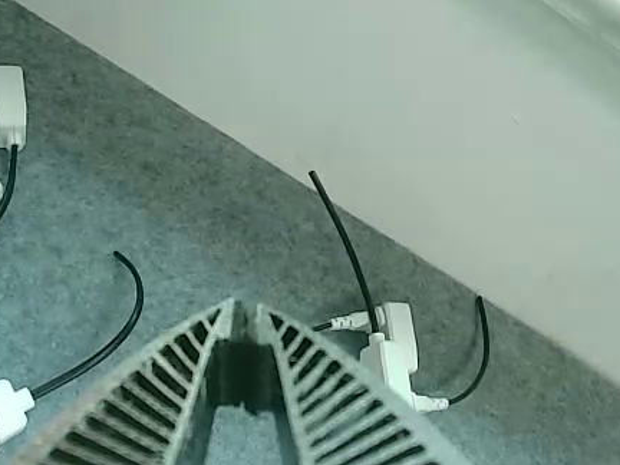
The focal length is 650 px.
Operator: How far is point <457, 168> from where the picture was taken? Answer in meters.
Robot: About 0.457 m.
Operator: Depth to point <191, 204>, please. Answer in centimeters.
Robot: About 46.5 cm.
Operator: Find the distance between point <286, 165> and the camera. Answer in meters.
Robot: About 0.513 m.
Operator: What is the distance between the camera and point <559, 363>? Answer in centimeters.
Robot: About 55.1 cm.
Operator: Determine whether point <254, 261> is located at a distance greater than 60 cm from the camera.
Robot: No.
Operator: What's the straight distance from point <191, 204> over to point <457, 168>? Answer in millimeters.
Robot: About 191 mm.
